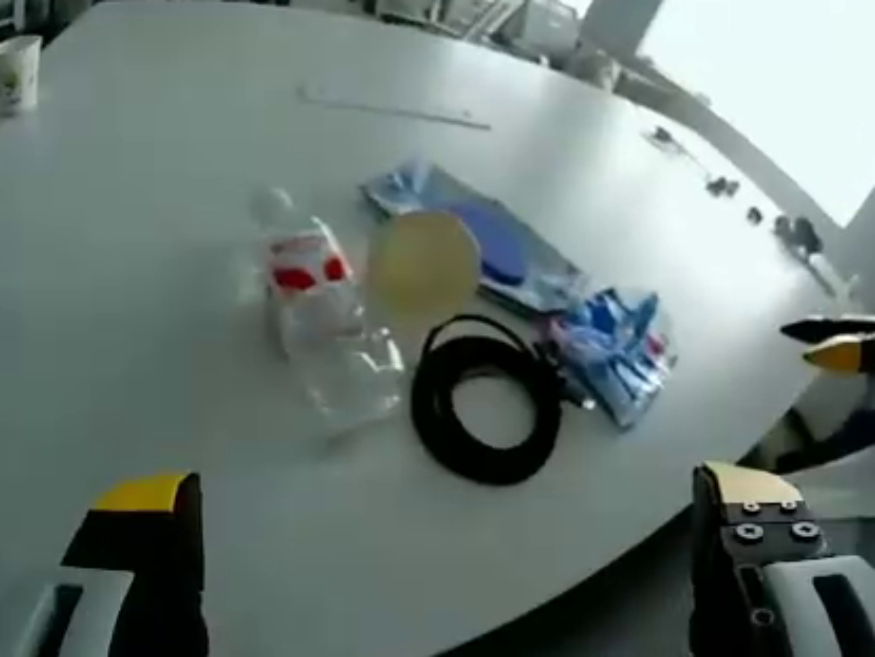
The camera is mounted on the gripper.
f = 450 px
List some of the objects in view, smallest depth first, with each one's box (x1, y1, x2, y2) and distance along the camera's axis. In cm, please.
clear plastic bottle: [252, 188, 404, 433], 25.9 cm
yellow round lid: [366, 211, 482, 323], 27.1 cm
black cable coil: [410, 315, 564, 486], 29.2 cm
blue plastic wrapper: [547, 287, 676, 429], 34.1 cm
blue round lid: [448, 203, 528, 287], 42.5 cm

